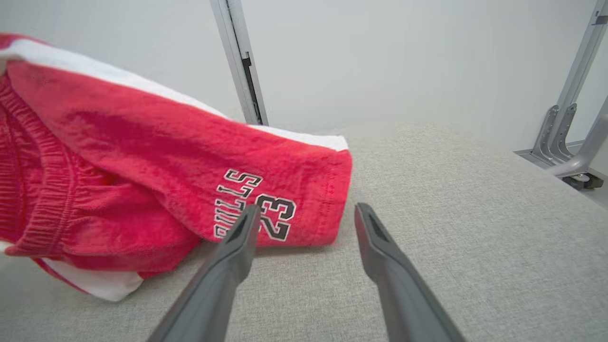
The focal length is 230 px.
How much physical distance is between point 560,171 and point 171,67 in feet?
4.014

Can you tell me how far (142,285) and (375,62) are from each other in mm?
728

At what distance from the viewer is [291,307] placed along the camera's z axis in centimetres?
17.1

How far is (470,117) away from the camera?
769 millimetres

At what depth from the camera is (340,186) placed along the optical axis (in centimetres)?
19.4

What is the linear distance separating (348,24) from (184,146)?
62.9cm

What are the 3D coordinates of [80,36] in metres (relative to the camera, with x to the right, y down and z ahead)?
(-0.562, -0.389, 0.560)

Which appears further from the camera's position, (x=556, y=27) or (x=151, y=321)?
(x=556, y=27)

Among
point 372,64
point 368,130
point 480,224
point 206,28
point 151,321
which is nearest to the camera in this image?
point 151,321

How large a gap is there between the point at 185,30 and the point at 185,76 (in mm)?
113

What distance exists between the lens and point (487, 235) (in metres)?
0.202

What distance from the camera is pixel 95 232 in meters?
0.155

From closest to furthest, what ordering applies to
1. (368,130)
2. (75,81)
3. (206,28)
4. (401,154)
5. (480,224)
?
(75,81), (480,224), (401,154), (368,130), (206,28)

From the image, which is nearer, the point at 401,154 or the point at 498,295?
the point at 498,295

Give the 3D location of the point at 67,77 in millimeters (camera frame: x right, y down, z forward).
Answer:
(-149, -71, 141)

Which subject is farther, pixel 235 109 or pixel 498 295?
pixel 235 109

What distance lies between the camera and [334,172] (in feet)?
0.637

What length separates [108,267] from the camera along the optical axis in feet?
0.550

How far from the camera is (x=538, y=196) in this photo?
23.4cm

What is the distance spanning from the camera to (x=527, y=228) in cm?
20.2

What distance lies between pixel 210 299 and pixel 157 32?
0.753m

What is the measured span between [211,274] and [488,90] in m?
0.959

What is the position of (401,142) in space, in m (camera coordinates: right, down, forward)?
(0.156, -0.074, 0.369)
